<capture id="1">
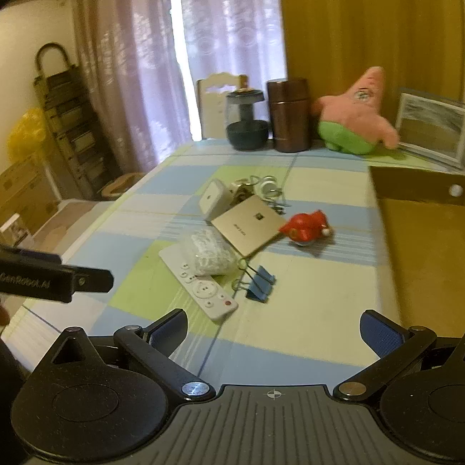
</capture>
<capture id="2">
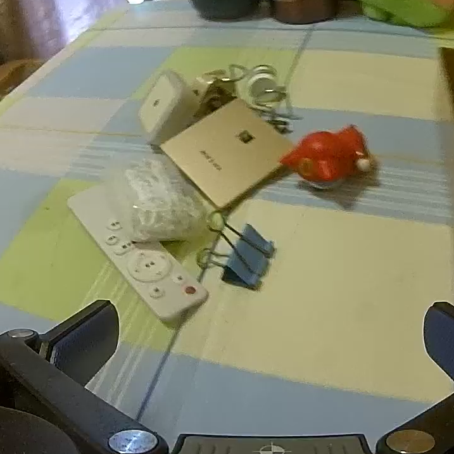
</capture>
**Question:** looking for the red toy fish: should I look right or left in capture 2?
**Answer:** right

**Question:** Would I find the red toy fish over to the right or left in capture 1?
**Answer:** right

